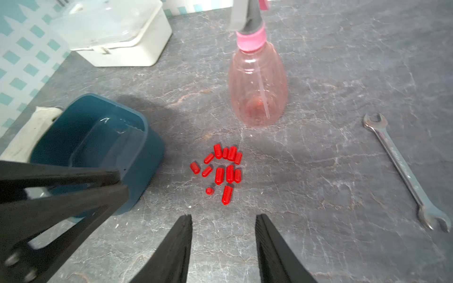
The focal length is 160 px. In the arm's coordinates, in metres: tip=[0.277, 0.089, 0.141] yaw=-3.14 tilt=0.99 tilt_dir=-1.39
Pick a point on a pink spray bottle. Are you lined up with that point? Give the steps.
Pink spray bottle: at (257, 80)
Spot straight below the gripper: (249, 230)
Offset right in the image ≈ 0.030 m
Offset up in the image ≈ 0.150 m
Image right, in the arm's axes = (cos(yaw), sin(yaw)) = (cos(-3.14), sin(-3.14)) = (-1.000, -0.002)
Image up, in the arm's axes = (-sin(yaw), cos(yaw)) = (0.002, -1.000)
Move = offset right · image right + offset up · image up = 0.030 · (-1.000, -0.002) + 0.150 · (0.002, -1.000) = (-0.030, -0.150) m
Target = tip + move = (0.277, 0.089) + (-0.030, -0.150) = (0.247, -0.061) m
Distance to move = √((-0.030)² + (-0.150)²) = 0.153 m
Lined up (within 0.02 m)? 0.153 ≥ 0.02, so no
